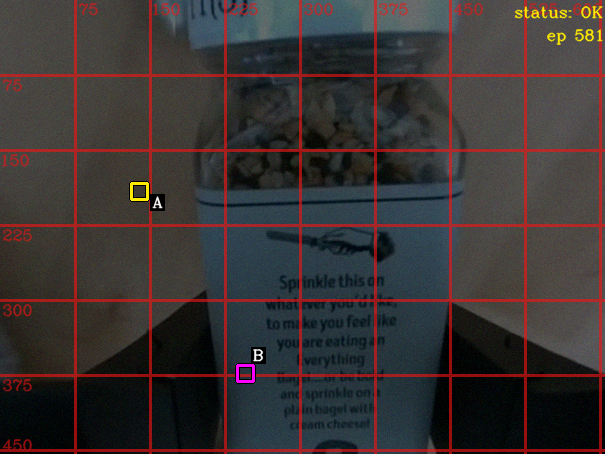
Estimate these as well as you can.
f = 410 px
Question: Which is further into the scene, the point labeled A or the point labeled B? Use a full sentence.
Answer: Of the point labeled A and the point labeled B, the more distant from the viewpoint is the point labeled A.

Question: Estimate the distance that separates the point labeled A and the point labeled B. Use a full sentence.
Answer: The estimated distance from the point labeled B to the point labeled A is 8.4 cm.

